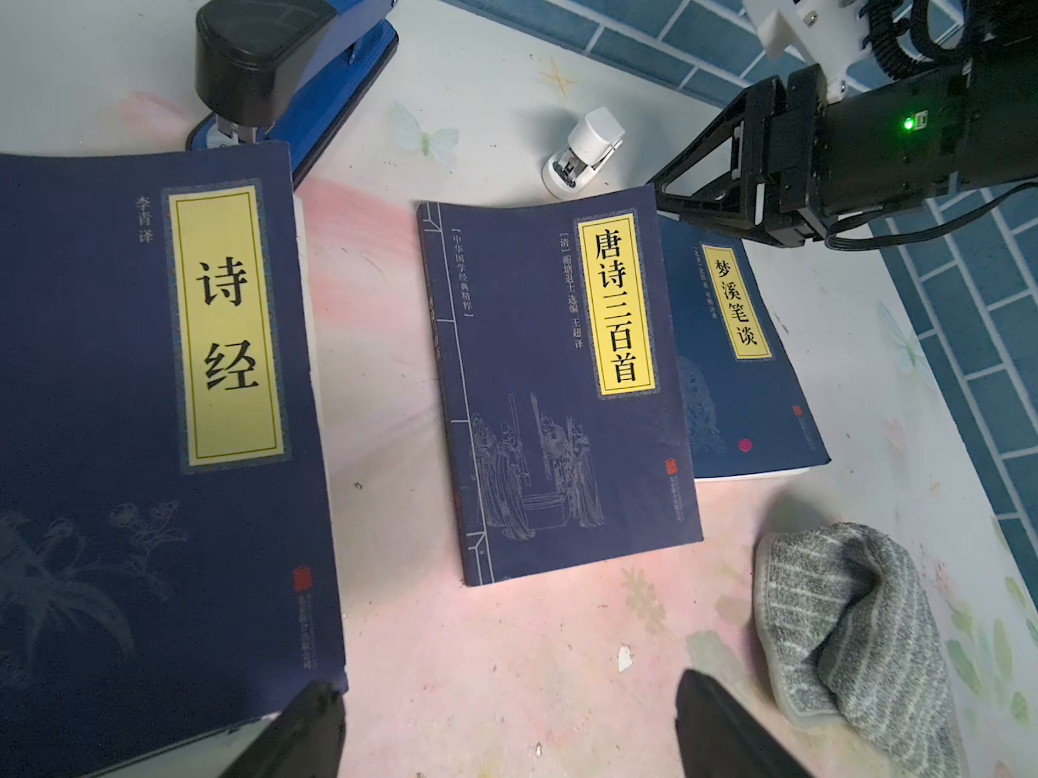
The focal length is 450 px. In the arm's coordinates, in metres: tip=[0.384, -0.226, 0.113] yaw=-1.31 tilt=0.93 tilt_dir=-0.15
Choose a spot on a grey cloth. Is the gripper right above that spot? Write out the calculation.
Grey cloth: pixel (854, 624)
Where the gripper would land: (393, 650)
Gap right in the image ≈ 0.260 m
Gap up in the image ≈ 0.005 m
Image right, in the arm's axes = (cos(yaw), sin(yaw)) = (cos(-1.31), sin(-1.31)) = (0.258, -0.966)
Image up, in the arm's axes = (-sin(yaw), cos(yaw)) = (0.966, 0.258)
Move = gap right * image right + gap up * image up = 0.260 * (0.258, -0.966) + 0.005 * (0.966, 0.258) = (0.072, -0.250) m
Target = tip + move = (0.384, -0.226) + (0.072, -0.250) = (0.456, -0.476) m
Length of the move = sqrt(0.072^2 + (-0.250)^2) = 0.260 m
Lined up (within 0.02 m)? 0.260 >= 0.02, so no
